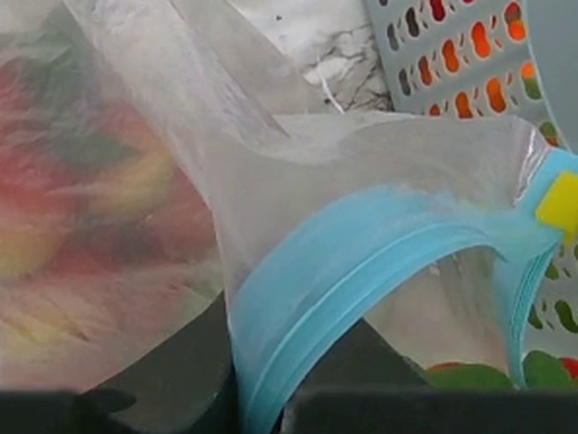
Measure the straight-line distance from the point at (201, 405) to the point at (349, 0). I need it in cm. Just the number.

33.1

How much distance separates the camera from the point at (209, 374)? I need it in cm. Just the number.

8.5

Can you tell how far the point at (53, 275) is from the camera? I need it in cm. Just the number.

25.8

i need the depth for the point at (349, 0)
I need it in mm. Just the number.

376

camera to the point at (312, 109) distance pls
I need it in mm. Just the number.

359

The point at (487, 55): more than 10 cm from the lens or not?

yep

